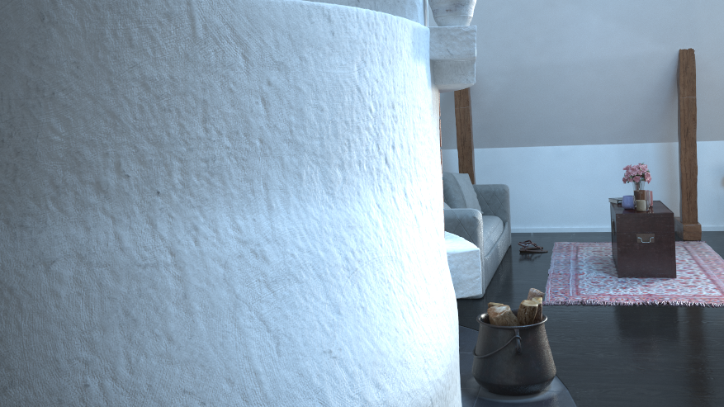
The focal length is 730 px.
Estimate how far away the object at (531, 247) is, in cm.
686.2
